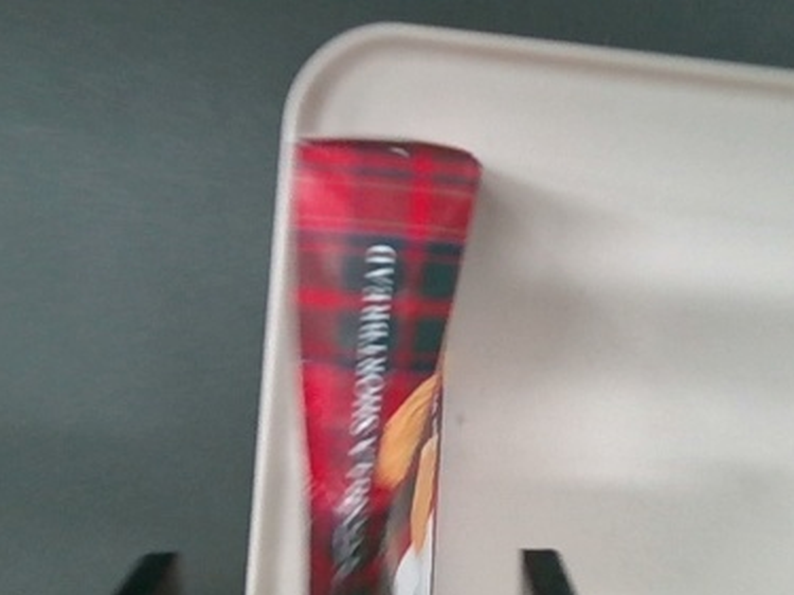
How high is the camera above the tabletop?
about 283 mm
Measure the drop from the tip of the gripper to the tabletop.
about 129 mm
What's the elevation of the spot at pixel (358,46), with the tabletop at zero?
about 0 mm
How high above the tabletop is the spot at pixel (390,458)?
about 107 mm
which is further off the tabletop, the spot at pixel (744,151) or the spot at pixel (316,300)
the spot at pixel (316,300)
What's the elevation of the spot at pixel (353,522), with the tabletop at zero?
about 109 mm
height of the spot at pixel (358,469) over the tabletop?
about 109 mm
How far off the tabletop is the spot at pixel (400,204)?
about 108 mm
